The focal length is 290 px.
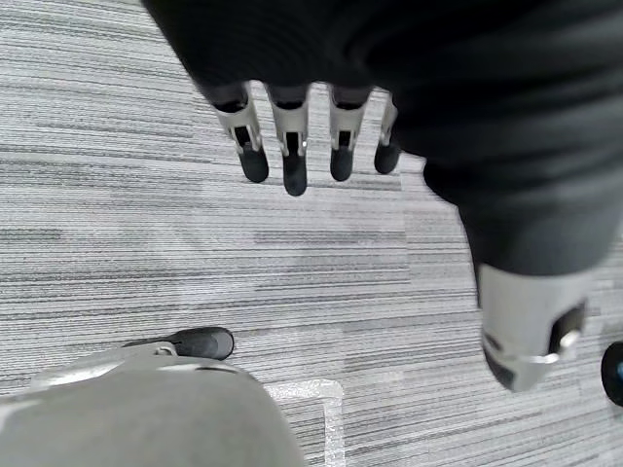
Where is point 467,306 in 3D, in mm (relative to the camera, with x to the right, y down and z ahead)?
(341, 152, 688)

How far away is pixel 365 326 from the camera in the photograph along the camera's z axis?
0.608 m

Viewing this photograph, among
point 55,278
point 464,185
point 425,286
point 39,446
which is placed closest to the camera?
point 464,185

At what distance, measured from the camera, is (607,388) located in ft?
2.415

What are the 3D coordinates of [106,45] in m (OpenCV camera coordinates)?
(-0.408, -0.373, 0.561)

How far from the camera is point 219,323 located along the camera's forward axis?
0.531m

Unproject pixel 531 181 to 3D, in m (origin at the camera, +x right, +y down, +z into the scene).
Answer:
(0.044, -0.012, 0.061)

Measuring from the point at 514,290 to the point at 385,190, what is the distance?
2.047ft

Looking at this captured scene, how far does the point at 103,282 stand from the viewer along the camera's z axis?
1.621 feet

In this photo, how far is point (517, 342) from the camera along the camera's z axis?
3.44 inches

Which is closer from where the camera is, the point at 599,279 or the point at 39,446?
the point at 39,446

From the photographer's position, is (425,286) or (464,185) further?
(425,286)

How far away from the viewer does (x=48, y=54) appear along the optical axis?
20.74 inches

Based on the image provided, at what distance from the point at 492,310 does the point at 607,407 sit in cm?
104.6

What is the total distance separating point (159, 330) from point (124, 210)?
218 mm

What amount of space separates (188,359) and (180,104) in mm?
532

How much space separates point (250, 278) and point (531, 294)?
521 mm

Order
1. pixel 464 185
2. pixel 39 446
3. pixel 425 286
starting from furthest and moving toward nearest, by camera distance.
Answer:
pixel 425 286, pixel 39 446, pixel 464 185

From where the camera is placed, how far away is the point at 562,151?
0.052 meters

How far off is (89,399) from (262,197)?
472 millimetres

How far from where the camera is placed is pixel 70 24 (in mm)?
547

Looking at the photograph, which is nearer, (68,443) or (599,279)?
(68,443)

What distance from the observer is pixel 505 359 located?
9.3 centimetres
